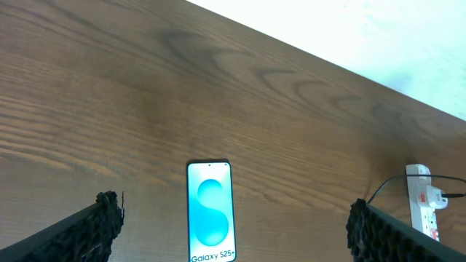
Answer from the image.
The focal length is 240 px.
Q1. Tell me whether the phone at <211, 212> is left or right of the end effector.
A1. left

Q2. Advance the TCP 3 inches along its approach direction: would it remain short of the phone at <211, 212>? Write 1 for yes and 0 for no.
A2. 1

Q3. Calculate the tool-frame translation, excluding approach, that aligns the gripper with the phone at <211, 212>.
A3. 1.5 inches left and 8.2 inches down

